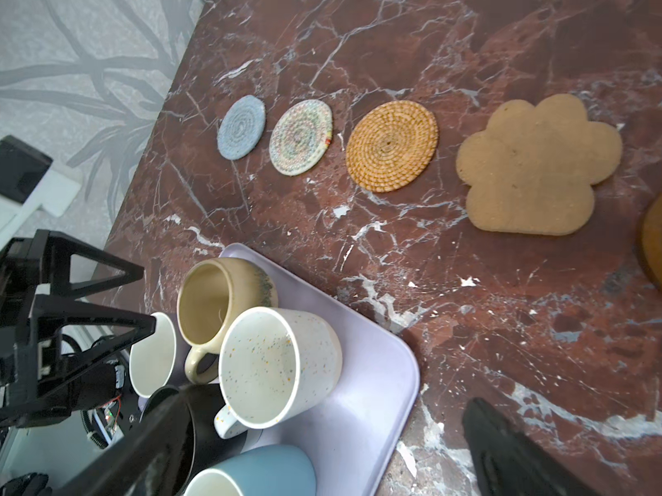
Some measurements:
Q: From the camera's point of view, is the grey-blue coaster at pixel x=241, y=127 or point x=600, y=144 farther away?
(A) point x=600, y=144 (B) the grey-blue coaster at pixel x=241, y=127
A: (B) the grey-blue coaster at pixel x=241, y=127
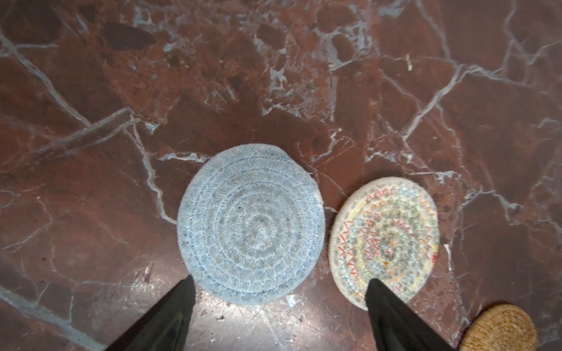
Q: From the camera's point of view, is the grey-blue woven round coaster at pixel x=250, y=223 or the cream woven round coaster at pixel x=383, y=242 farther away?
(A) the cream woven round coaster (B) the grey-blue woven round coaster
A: (A) the cream woven round coaster
